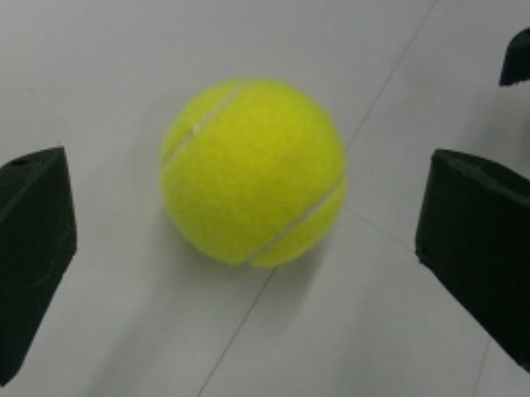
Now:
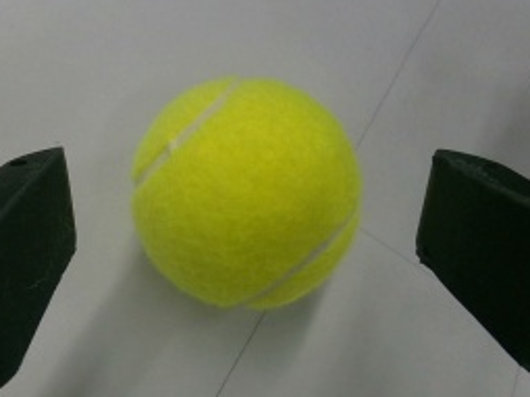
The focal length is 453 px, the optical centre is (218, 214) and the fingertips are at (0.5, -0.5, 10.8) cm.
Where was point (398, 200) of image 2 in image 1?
[385, 189]
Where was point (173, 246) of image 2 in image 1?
[196, 207]
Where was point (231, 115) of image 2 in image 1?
[241, 104]
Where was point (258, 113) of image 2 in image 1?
[262, 102]
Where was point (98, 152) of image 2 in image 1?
[128, 146]
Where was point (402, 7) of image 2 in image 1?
[390, 27]
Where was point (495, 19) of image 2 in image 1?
[475, 37]
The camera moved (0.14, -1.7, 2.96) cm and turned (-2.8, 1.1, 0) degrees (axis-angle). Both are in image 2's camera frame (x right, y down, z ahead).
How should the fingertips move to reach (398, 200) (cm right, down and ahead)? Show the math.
Match in image 1: (385, 189)
Lens distortion: small
Corrected for the turn = (385, 189) rotated by (2.8, -1.1, 0) degrees = (376, 167)
Parallax in y = 167 - 200 = -33 px
Pixels from centre = 167 - 214 = -47 px
Depth = (focal length × move down - pixels from centre × move ahead) / parallax = (453 × (-1.7) - (-47) × 2.96) / (-33) = (-770.1 - (-139.12)) / (-33) = -630.98 / (-33) = 19.1 cm
Right of the camera = (x - centre x) × depth / focal length = (398 - 218) × 19.1 / 453 = 7.6 cm
Down from the camera = (y - centre y) × depth / focal length = (200 - 214) × 19.1 / 453 = -0.6 cm
Offset = (right, down, depth) - fingertips = (7.6, -0.6, 19.1) - (0.5, -0.5, 10.8) = (7.1, -0.1, 8.3) cm
Would the fingertips close on that exact spot? no
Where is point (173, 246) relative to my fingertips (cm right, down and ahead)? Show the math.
Match in image 1: (196, 207)
Lens distortion: small
Corrected for the turn = (196, 207) rotated by (2.8, -1.1, 0) degrees = (187, 185)
Parallax in y = 185 - 246 = -61 px
Pixels from centre = 185 - 214 = -29 px
Depth = (focal length × move down - pixels from centre × move ahead) / parallax = (453 × (-1.7) - (-29) × 2.96) / (-61) = (-770.1 - (-85.84)) / (-61) = -684.26 / (-61) = 11.2 cm
Right of the camera = (x - centre x) × depth / focal length = (173 - 218) × 11.2 / 453 = -1.1 cm
Down from the camera = (y - centre y) × depth / focal length = (246 - 214) × 11.2 / 453 = 0.8 cm
Offset = (right, down, depth) - fingertips = (-1.1, 0.8, 11.2) - (0.5, -0.5, 10.8) = (-1.6, 1.3, 0.4) cm
Would the fingertips close on that exact spot? maybe
